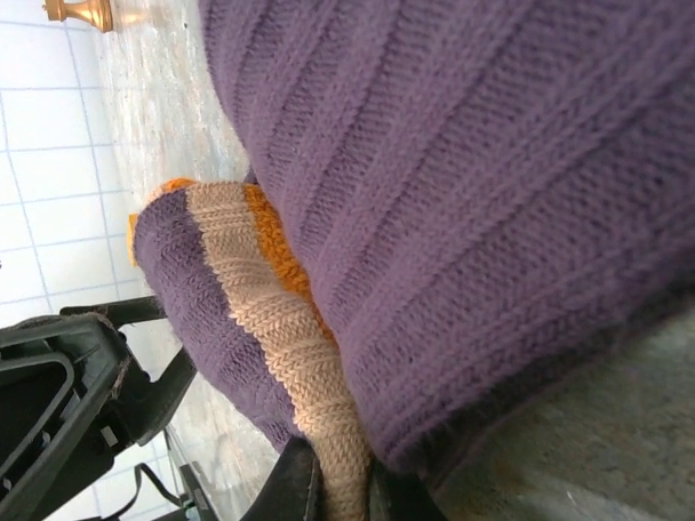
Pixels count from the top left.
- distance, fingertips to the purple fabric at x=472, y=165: 66 millimetres
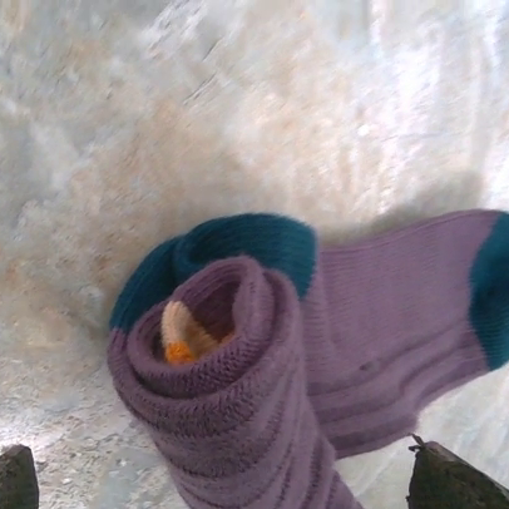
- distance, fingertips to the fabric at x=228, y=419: 10 millimetres
